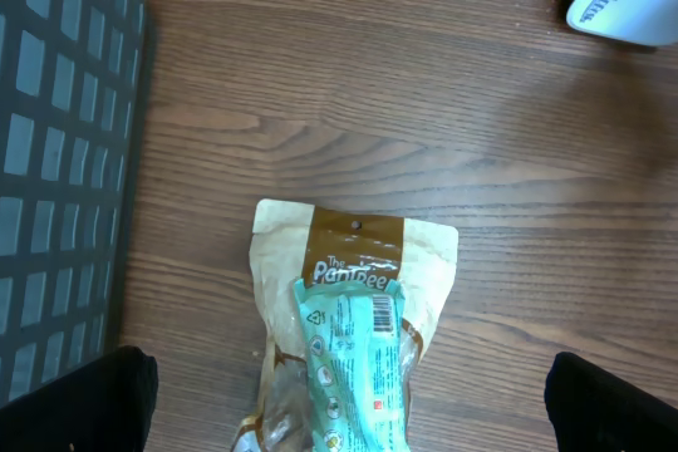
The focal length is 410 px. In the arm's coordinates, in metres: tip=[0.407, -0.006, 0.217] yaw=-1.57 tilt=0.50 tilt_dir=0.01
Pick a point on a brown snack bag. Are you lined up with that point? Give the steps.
Brown snack bag: at (358, 251)
Spot straight below the gripper: (346, 287)
Offset right in the picture ≈ 0.008 m
Offset up in the picture ≈ 0.024 m
Picture right, in the arm's axes = (cos(yaw), sin(yaw)) = (cos(-1.57), sin(-1.57)) = (0.001, -1.000)
Picture up, in the arm's axes = (-sin(yaw), cos(yaw)) = (1.000, 0.001)
Move = offset right × picture right + offset up × picture up = 0.008 × (0.001, -1.000) + 0.024 × (1.000, 0.001) = (0.024, -0.008) m
Goal = tip + move = (0.407, -0.006) + (0.024, -0.008) = (0.431, -0.014) m
Length of the move = √(0.024² + (-0.008)²) = 0.025 m
Lined up (within 0.02 m)? 0.025 ≥ 0.02, so no
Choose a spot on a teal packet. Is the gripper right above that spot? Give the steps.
Teal packet: at (364, 364)
Spot straight below the gripper: (346, 287)
Offset right in the picture ≈ 0.012 m
Offset up in the picture ≈ -0.049 m
Picture right, in the arm's axes = (cos(yaw), sin(yaw)) = (cos(-1.57), sin(-1.57)) = (0.001, -1.000)
Picture up, in the arm's axes = (-sin(yaw), cos(yaw)) = (1.000, 0.001)
Move = offset right × picture right + offset up × picture up = 0.012 × (0.001, -1.000) + (-0.049) × (1.000, 0.001) = (-0.049, -0.012) m
Goal = tip + move = (0.407, -0.006) + (-0.049, -0.012) = (0.358, -0.018) m
Length of the move = √((-0.049)² + (-0.012)²) = 0.050 m
Lined up (within 0.02 m)? 0.050 ≥ 0.02, so no
